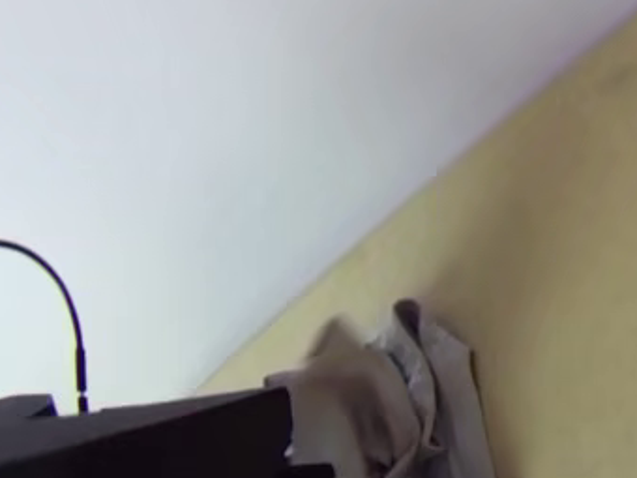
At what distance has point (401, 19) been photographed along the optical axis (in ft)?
1.479

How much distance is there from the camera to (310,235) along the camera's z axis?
63.7 centimetres

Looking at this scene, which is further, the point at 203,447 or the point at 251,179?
the point at 251,179

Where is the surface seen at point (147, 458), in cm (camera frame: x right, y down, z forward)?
(-2.2, 2.6, 7.3)

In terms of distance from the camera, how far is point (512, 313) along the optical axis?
42.1cm

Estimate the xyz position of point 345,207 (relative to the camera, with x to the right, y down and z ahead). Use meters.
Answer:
(0.025, -0.030, 0.609)

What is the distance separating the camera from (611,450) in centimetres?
32.1

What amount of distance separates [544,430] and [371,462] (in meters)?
0.123

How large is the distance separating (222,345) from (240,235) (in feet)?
0.691

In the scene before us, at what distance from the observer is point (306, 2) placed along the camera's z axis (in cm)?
44.0

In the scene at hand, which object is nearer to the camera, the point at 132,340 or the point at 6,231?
the point at 6,231

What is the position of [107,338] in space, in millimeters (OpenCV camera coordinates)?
(-266, 119, 765)

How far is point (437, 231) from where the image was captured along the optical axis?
523 mm

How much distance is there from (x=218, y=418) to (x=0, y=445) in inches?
1.41

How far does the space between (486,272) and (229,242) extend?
0.922ft

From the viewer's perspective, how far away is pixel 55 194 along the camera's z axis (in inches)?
22.52

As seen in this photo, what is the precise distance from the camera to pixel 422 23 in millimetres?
454

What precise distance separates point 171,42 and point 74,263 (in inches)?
11.65

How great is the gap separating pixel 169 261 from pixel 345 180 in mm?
209

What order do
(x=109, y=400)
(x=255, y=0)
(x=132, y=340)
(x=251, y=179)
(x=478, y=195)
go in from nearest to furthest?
(x=255, y=0)
(x=478, y=195)
(x=251, y=179)
(x=132, y=340)
(x=109, y=400)

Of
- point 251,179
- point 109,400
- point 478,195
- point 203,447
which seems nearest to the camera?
point 203,447

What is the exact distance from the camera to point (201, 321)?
0.747 meters
